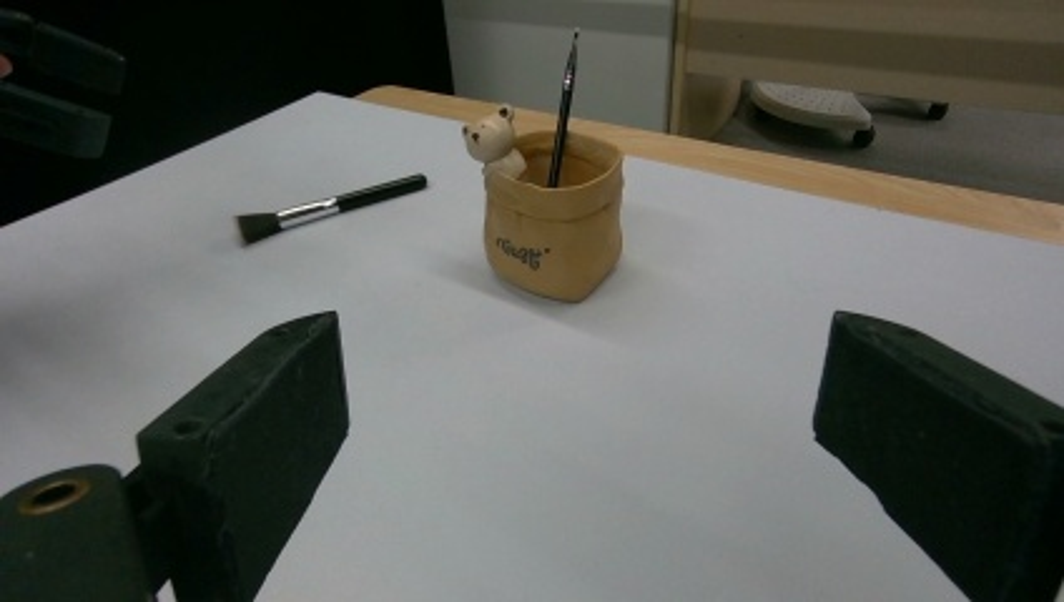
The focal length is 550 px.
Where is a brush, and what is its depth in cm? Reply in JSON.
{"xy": [259, 224], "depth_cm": 40.6}
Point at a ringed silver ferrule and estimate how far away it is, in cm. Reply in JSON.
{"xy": [304, 214], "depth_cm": 41.9}
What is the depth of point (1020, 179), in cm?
146.5
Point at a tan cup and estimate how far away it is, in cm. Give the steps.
Pixel: (553, 227)
Endpoints: (485, 216), (618, 216)
Span in pixels = 618 - 485 = 133 px
True span ≈ 7.6 cm
Depth = focal length × true span / span in pixels = 550 × 7.6 / 133 = 31.4 cm
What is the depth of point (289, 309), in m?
0.342
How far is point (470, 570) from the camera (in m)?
0.209
